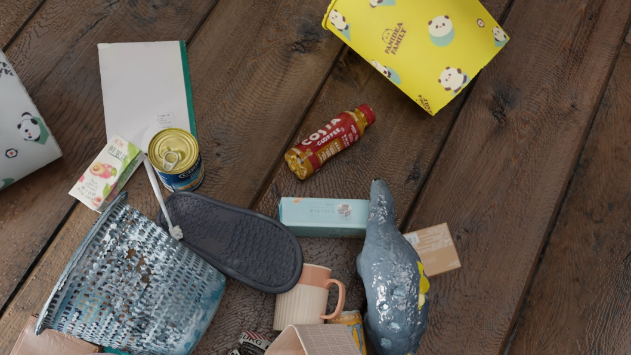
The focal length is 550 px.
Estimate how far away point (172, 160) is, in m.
0.843
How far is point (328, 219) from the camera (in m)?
0.889
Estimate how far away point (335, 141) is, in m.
0.930
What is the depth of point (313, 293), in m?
0.823
